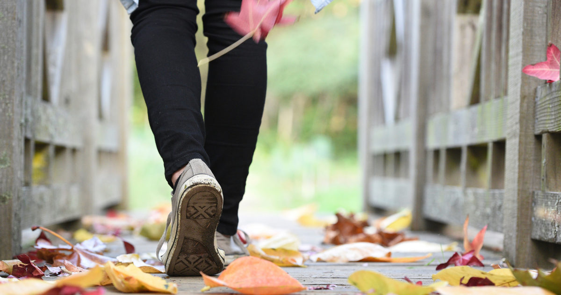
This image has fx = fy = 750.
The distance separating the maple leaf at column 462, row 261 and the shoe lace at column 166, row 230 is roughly 0.57 meters.
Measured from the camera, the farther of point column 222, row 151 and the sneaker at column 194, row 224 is point column 222, row 151.
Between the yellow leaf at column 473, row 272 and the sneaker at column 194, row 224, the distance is 0.46 meters.
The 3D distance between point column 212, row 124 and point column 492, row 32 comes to 0.78 meters.
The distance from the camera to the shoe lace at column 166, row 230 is 1.36 meters.
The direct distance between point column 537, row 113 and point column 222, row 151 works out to 0.63 meters.
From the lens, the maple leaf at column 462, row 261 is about 1.45 meters away.
